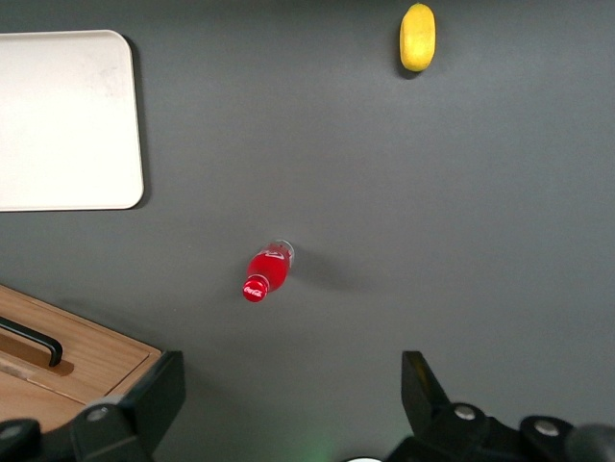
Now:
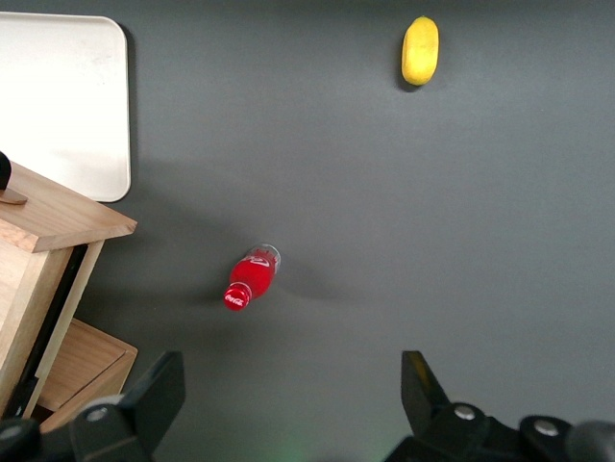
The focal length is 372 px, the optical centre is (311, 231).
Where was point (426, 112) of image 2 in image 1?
[427, 97]
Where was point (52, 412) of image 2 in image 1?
hidden
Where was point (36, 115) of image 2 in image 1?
[50, 130]
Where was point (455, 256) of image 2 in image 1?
[467, 238]
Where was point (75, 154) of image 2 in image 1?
[89, 164]
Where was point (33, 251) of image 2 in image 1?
moved
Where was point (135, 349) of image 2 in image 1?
[158, 351]
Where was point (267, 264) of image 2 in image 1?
[282, 257]
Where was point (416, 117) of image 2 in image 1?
[418, 103]
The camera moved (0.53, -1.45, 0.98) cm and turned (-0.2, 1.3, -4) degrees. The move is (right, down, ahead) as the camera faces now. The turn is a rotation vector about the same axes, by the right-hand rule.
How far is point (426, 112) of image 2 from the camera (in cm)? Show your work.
Same point in image 1: (427, 97)
Lens distortion: small
With the camera's turn undone = (427, 97) rotated by (0.2, -1.3, 4) degrees = (427, 105)
Parallax in y = 105 - 112 = -7 px, too small to triangulate
Depth by eye ≈ 55.3 cm
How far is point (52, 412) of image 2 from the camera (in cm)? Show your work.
Same point in image 1: hidden, so can't triangulate
Depth by eye ≈ 46.2 cm
